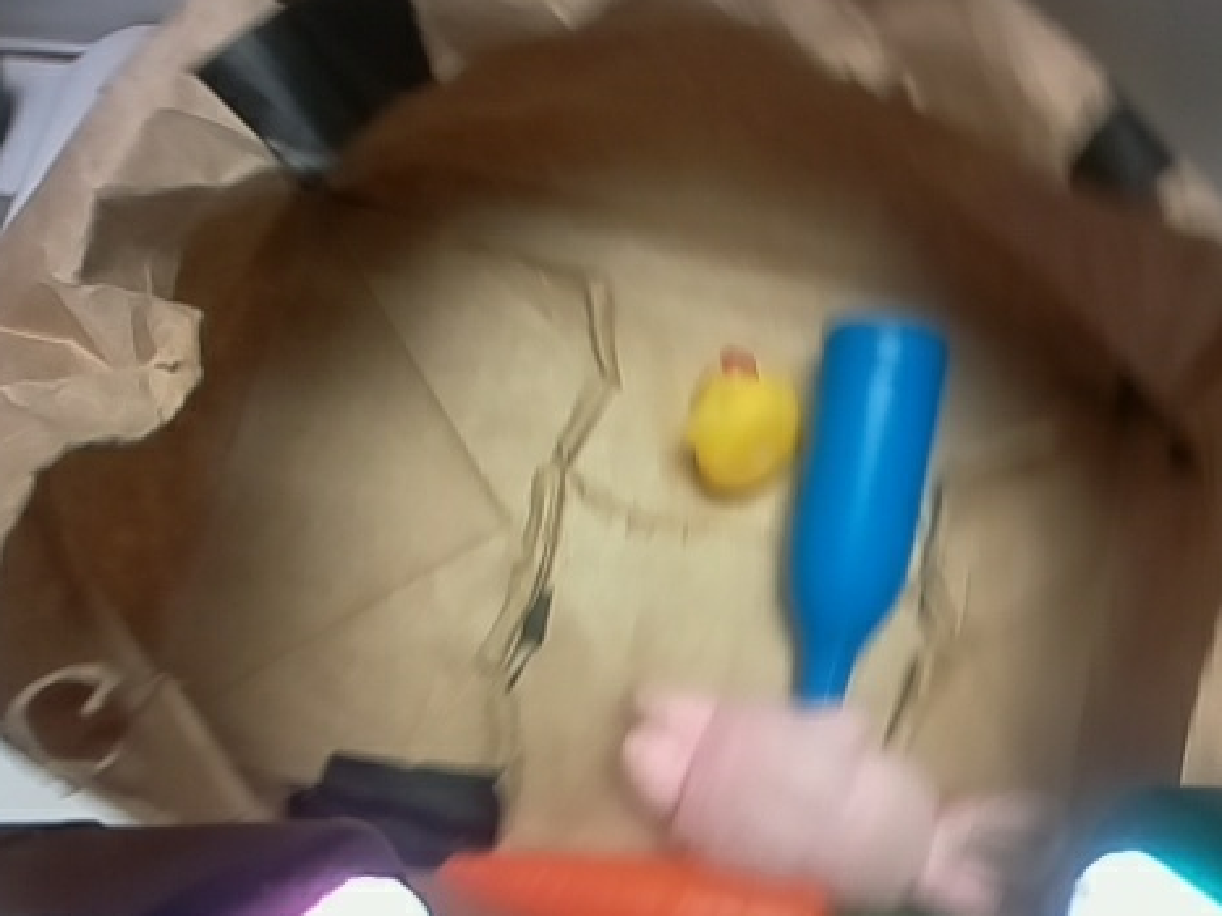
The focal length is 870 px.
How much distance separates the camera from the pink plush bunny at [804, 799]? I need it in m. The camera is separated from the pink plush bunny at [804, 799] by 0.191 m.
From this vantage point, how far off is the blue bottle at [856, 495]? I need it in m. The blue bottle at [856, 495] is at a depth of 0.212 m.
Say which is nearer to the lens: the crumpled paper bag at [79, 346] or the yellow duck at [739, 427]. Of the crumpled paper bag at [79, 346] and the yellow duck at [739, 427], the lower depth value goes to the crumpled paper bag.
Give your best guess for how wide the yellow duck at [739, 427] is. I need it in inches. The estimated width of the yellow duck at [739, 427] is 1.2 in.
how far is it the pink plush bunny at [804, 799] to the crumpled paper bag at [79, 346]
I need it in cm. The crumpled paper bag at [79, 346] lies at a distance from the pink plush bunny at [804, 799] of about 15.9 cm.
